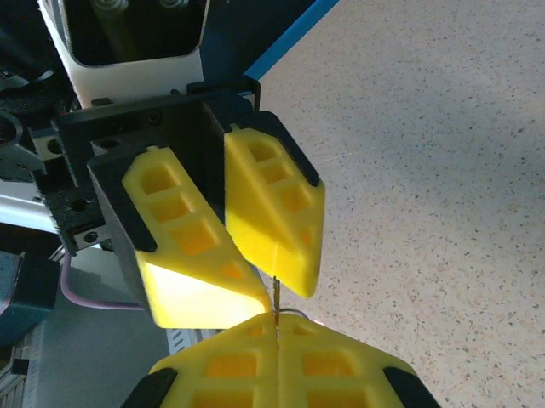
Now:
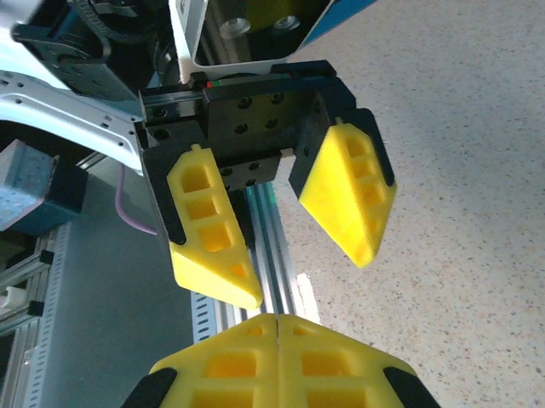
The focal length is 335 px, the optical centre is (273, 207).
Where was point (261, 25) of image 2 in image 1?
moved
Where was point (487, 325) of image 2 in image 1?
[510, 328]
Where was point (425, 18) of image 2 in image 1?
[355, 33]
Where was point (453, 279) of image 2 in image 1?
[454, 282]
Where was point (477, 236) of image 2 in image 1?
[467, 227]
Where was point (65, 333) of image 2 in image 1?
out of view
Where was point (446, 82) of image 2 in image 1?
[390, 83]
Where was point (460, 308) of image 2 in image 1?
[472, 316]
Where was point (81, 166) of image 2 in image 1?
[53, 259]
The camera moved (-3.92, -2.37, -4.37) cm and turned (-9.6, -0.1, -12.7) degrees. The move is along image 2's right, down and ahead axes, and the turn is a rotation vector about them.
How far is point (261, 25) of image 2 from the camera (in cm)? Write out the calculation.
Match in image 1: it moved, so can't triangulate
Depth by eye ~ 11.5 cm
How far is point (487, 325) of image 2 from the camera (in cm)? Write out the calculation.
Match in image 1: (510, 328)
Lens distortion: small
Corrected for the turn = (510, 328) rotated by (9.6, 0.1, 12.7) degrees = (473, 314)
Shift in x = 473 - 487 = -14 px
Pixels from centre = 473 - 273 = 200 px
Depth = (focal length * move right - pixels from centre * move ahead) / shift = (335 * (-3.92) - 200 * (-4.37)) / (-14) = (-1313.2 - (-874)) / (-14) = -439.2 / (-14) = 31.4 cm
